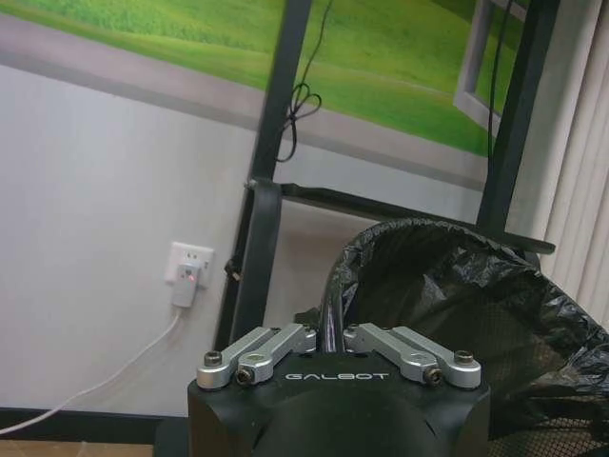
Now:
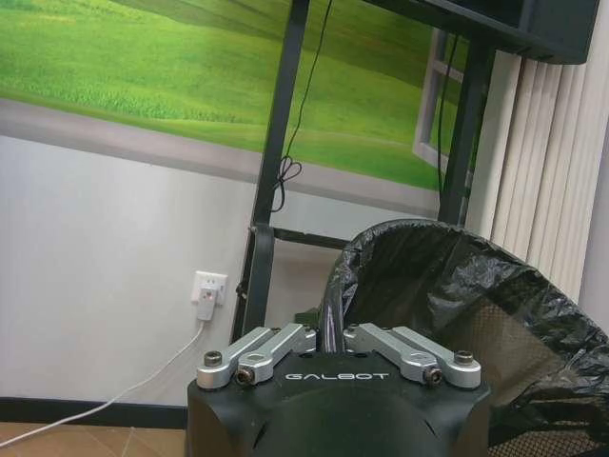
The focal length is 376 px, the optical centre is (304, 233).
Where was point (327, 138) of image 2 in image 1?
[350, 77]
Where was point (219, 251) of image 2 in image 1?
[204, 218]
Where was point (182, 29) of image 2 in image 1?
out of view
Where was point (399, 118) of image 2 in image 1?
[440, 58]
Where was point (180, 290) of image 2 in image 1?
[151, 267]
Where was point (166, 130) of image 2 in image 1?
[135, 50]
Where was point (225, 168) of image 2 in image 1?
[214, 108]
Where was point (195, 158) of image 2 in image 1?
[175, 91]
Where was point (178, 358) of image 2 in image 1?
[146, 354]
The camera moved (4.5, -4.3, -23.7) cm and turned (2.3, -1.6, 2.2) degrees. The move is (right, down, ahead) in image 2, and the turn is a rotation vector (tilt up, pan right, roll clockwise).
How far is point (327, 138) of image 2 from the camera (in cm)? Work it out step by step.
Match in image 1: (350, 77)
Lens distortion: small
With the camera's turn undone = (350, 77) rotated by (-2.3, 1.6, -2.2) degrees = (354, 92)
Shift in y = 92 − 138 = -46 px
Pixels from centre = 92 − 233 = -141 px
Depth = (focal length × move down − pixels from centre × move ahead) ÷ shift = (376 × (-4.3) − (-141) × (-23.7)) ÷ (-46) = (-1616.8 − 3341.7) ÷ (-46) = -4958.5 ÷ (-46) = 107.8 cm
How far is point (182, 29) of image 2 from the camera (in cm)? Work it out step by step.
Match in image 1: out of view, so can't triangulate
Depth by eye ≈ 95.9 cm
